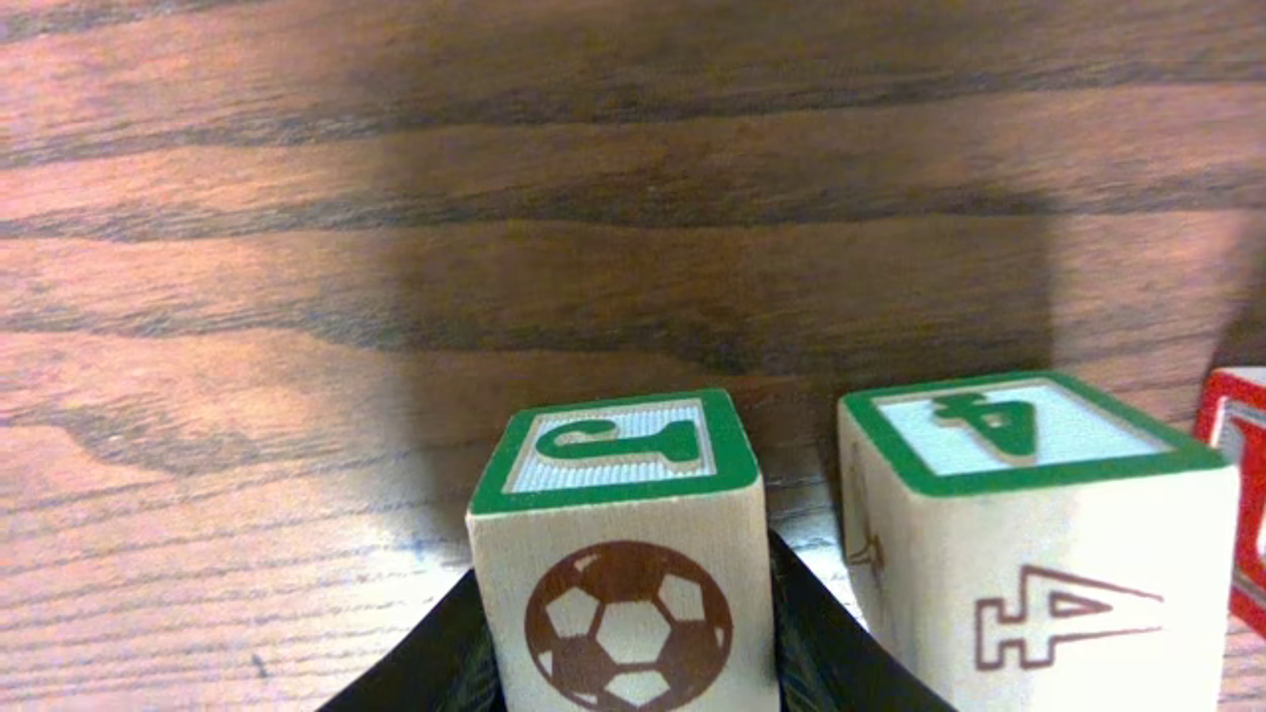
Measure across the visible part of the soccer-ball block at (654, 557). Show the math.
True size ≈ 3.0 cm
Edge pixels: (477, 572), (765, 548)
Size in pixels = √((765 − 477)² + (572 − 548)²) = 289 px
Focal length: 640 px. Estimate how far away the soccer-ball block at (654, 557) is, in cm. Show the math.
Depth = focal length × true size / size in pixels = 640 × 3.0 / 289 = 6.6 cm
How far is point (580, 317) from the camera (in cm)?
8.8
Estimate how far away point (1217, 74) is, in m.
0.075
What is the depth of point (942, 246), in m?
0.082
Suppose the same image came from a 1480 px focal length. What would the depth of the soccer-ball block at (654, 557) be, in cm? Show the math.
Depth = focal length × true size / size in pixels = 1480 × 3.0 / 289 = 15.4 cm
